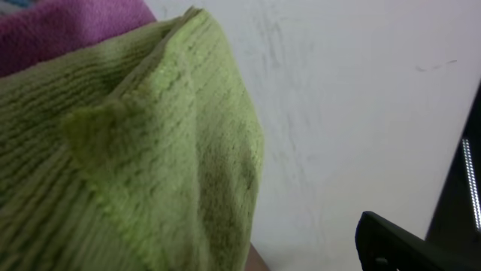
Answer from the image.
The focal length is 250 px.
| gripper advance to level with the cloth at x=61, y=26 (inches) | 1.2 |
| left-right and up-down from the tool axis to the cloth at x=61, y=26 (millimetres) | left 68, up 69 |
